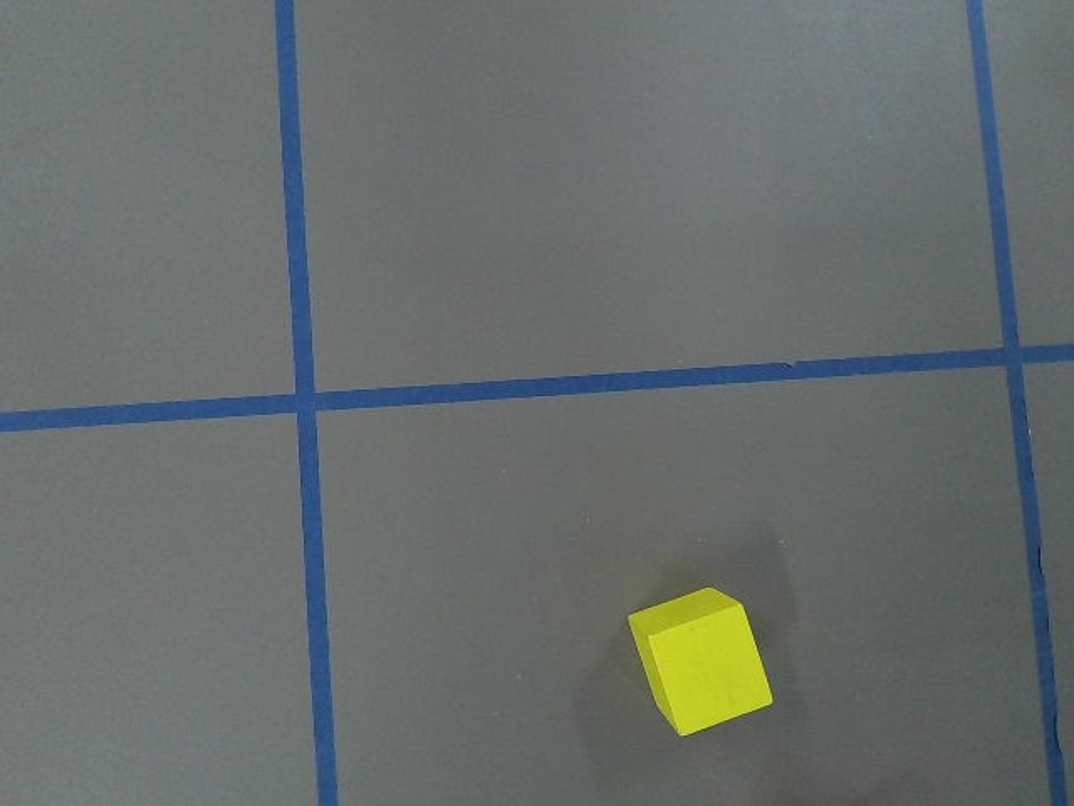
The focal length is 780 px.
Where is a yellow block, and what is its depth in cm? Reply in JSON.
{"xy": [695, 642], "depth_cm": 37.6}
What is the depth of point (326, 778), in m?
0.402
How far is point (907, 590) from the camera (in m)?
0.437
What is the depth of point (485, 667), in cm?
41.3
